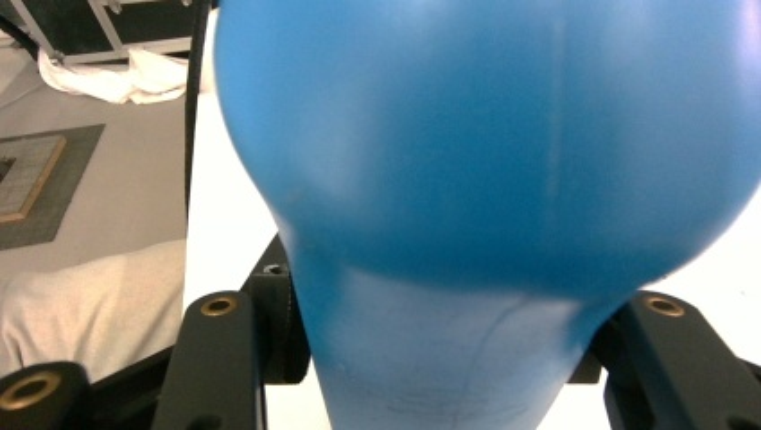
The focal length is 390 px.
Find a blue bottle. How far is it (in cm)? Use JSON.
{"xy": [499, 147], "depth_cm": 4.0}
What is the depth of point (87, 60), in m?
1.540
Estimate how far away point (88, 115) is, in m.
1.465
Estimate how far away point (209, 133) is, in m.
0.312
